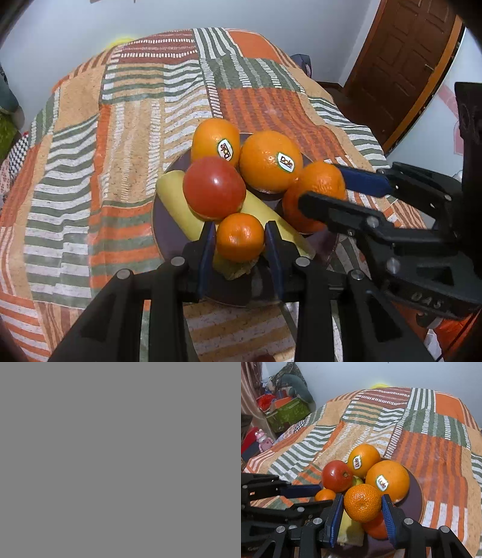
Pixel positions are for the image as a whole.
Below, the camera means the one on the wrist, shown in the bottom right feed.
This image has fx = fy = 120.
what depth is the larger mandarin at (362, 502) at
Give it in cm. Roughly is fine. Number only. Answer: 10
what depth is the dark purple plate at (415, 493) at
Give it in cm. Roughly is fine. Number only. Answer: 17
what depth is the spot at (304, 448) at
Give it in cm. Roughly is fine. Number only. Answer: 38
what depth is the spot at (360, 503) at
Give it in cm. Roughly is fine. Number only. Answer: 10
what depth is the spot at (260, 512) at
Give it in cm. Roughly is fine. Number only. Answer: 7
